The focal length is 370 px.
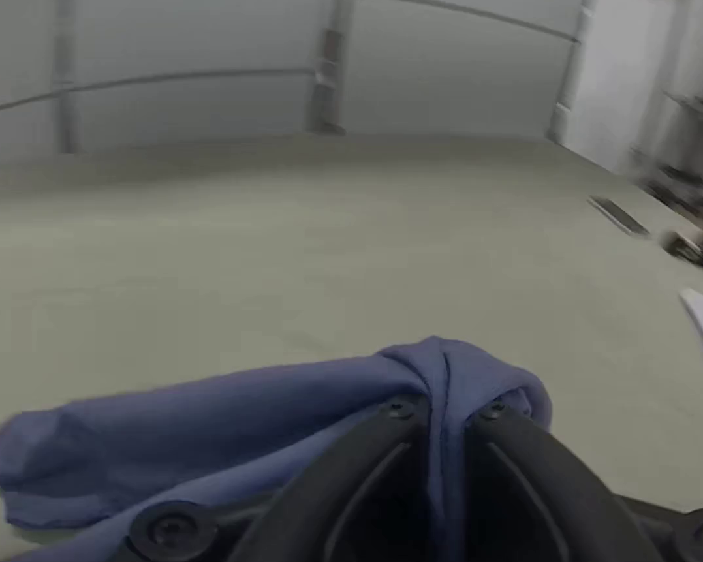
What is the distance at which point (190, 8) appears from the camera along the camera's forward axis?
958 millimetres

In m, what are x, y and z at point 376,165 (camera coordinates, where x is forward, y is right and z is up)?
(0.788, 0.049, 0.252)

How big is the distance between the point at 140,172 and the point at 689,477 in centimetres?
103.1

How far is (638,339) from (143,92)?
1.519 meters

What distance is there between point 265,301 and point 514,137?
1.045 meters

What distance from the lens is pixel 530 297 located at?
445mm

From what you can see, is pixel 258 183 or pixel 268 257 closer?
pixel 268 257

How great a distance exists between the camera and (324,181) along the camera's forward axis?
706 mm

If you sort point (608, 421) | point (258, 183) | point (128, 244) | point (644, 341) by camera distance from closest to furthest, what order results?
point (608, 421) < point (644, 341) < point (128, 244) < point (258, 183)

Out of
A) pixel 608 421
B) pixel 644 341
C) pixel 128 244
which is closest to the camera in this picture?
pixel 608 421

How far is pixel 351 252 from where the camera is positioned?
0.515 metres

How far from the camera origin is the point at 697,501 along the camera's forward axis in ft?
0.665

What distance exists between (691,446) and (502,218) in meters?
0.481

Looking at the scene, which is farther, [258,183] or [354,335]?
[258,183]

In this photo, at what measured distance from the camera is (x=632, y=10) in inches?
47.02

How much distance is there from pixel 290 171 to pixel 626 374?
682mm

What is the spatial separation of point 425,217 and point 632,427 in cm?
44.1

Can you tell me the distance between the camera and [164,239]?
529 mm

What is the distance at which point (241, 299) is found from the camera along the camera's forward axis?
43.6 cm

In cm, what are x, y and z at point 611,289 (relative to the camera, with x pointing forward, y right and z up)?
(45.5, 37.9, -2.4)

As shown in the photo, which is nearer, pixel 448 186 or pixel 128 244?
pixel 128 244

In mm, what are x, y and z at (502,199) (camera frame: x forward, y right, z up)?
(677, 297, 160)

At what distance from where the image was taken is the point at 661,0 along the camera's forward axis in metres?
1.082
